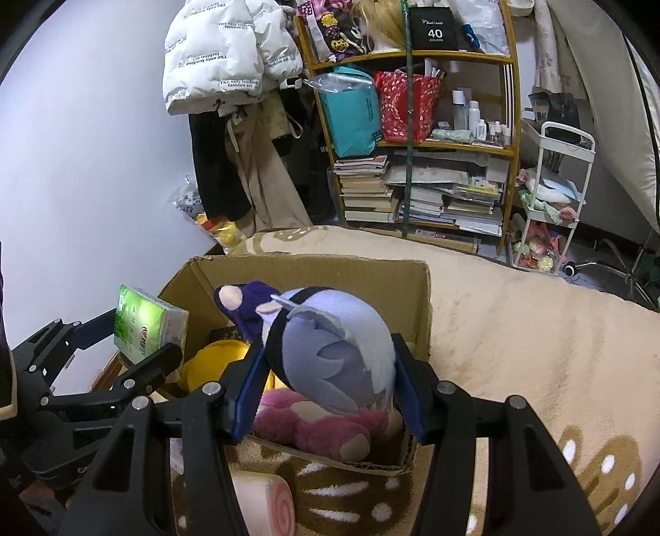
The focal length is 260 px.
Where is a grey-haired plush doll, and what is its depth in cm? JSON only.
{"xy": [333, 345], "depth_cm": 8.3}
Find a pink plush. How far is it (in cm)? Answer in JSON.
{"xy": [287, 419], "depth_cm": 15.3}
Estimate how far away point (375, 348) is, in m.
0.086
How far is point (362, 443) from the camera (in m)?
0.118
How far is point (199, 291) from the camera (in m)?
0.267
